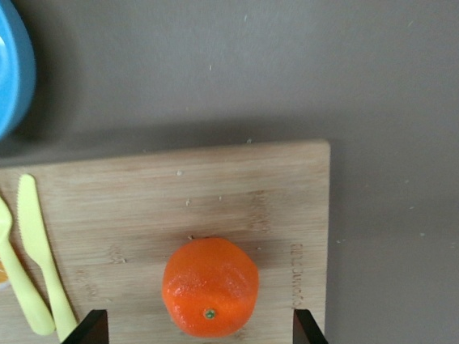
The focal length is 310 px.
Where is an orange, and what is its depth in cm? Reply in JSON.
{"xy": [209, 286], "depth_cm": 21.5}
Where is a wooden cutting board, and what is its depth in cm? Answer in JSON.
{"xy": [163, 210], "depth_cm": 25.3}
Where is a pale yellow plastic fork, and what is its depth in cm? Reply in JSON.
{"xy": [0, 252], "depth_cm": 25.7}
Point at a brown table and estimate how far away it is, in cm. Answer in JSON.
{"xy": [283, 73], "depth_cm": 22.9}
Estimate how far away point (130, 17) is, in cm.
21.6
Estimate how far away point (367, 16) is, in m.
0.216
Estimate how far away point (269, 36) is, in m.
0.220
